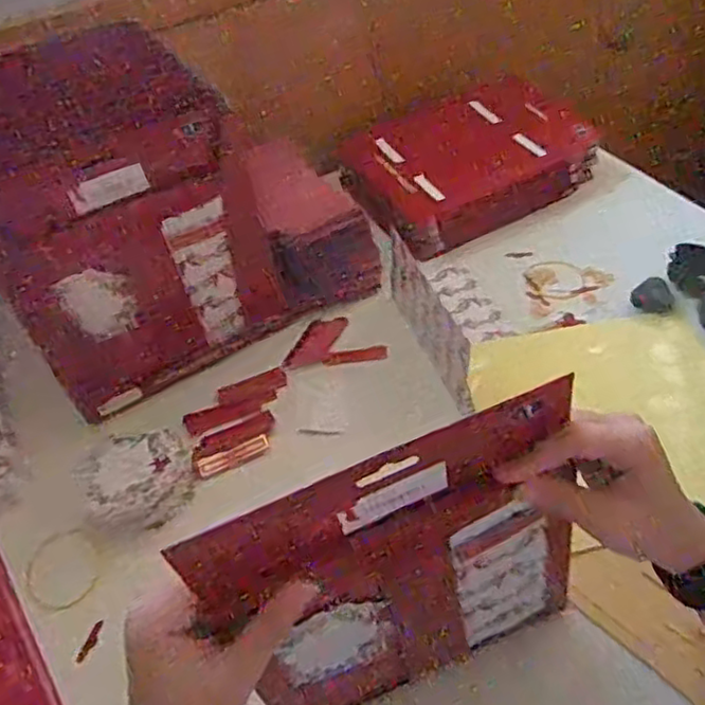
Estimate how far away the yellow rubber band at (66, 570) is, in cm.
54.0
